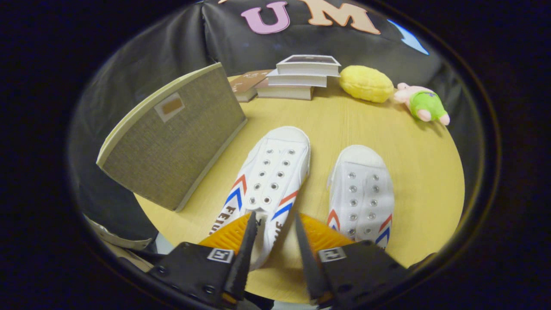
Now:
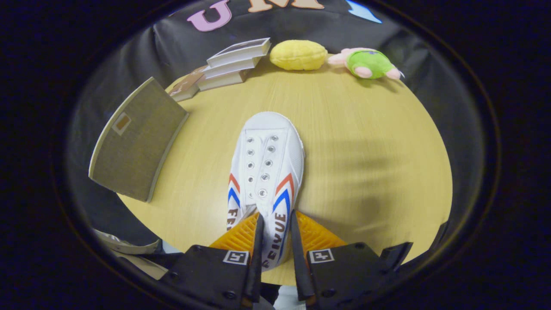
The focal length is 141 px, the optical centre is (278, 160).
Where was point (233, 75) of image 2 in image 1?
[301, 89]
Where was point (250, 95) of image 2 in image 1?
[322, 116]
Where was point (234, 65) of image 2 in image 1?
[303, 78]
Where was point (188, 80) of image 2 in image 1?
[242, 81]
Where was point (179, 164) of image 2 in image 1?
[230, 176]
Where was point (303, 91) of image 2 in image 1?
[374, 124]
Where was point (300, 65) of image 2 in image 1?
[368, 95]
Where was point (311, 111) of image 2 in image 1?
[383, 148]
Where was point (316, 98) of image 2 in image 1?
[386, 135]
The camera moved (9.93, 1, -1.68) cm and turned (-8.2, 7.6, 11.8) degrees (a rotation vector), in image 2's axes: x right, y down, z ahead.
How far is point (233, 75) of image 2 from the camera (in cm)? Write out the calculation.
In image 1: (301, 89)
Lens distortion: too large to triangulate
Depth by eye ≈ 31.2 cm
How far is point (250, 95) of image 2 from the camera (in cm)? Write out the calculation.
In image 1: (322, 116)
Lens distortion: too large to triangulate
Depth by eye ≈ 30.2 cm
